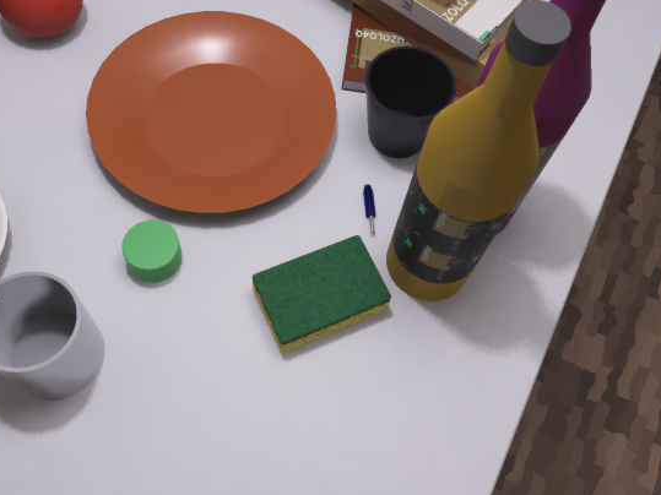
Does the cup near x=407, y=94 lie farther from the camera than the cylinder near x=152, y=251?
Yes
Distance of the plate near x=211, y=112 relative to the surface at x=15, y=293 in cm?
25.4
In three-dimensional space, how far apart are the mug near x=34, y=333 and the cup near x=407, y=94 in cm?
39.7
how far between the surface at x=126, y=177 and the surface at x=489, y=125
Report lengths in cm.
34.3
